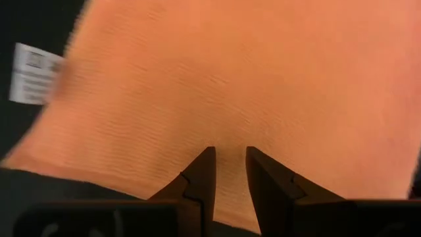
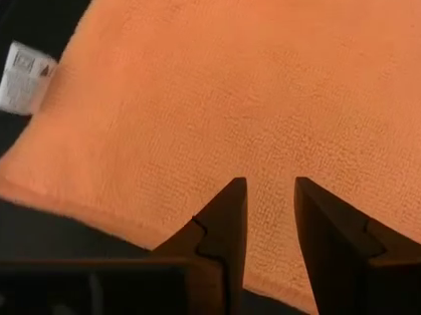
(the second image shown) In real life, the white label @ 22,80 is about 0.03 m long.
